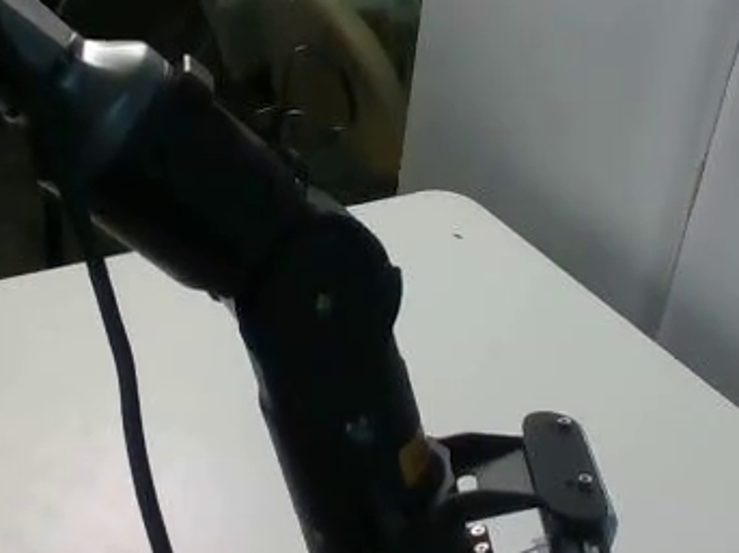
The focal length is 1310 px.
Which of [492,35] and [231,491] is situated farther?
[492,35]

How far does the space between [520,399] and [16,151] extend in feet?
6.404

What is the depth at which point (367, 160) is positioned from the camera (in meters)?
2.099

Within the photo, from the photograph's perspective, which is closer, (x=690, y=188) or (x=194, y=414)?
(x=194, y=414)

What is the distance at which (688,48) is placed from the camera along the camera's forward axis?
1.028 metres

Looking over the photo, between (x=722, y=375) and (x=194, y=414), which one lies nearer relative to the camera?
(x=194, y=414)

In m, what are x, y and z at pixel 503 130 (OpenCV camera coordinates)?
(0.127, -0.140, 1.254)

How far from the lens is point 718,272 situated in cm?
104.7

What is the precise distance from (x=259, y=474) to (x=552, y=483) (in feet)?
1.222

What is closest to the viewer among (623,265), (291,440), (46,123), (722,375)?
(46,123)

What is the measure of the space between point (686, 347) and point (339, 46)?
1.085 m

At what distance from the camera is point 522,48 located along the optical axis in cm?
120.3

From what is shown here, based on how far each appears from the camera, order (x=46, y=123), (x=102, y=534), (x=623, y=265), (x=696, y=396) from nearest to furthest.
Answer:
1. (x=46, y=123)
2. (x=102, y=534)
3. (x=696, y=396)
4. (x=623, y=265)

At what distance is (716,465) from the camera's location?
91.8cm

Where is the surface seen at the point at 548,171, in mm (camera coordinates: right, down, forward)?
(164, -97, 1207)

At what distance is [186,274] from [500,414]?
550 millimetres

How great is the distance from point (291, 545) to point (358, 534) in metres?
0.338

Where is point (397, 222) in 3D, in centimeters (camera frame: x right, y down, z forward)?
(2.5, -4.8, 115.7)

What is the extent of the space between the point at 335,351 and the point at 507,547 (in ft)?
1.378

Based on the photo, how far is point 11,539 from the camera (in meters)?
0.773

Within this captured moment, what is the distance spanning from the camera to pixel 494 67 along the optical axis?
1.243 metres

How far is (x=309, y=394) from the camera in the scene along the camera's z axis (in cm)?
44.0

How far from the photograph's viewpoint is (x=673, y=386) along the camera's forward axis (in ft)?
3.269
